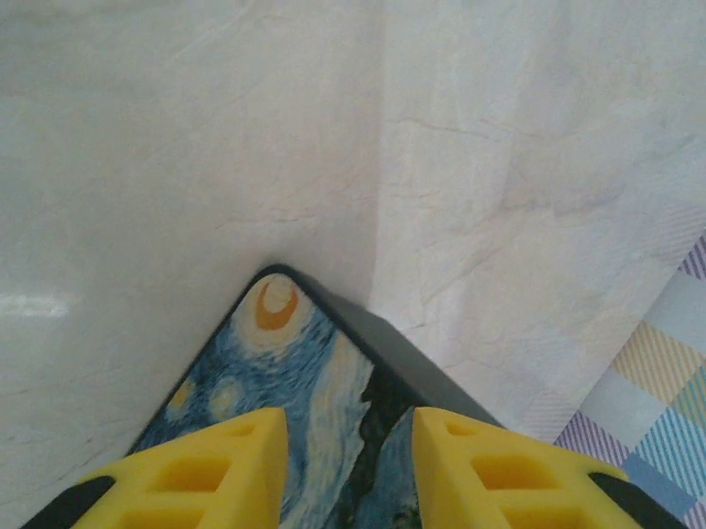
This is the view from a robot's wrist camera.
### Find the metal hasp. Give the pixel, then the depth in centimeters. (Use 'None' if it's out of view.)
None

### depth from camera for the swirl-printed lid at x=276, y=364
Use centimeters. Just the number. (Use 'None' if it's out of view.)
14.3

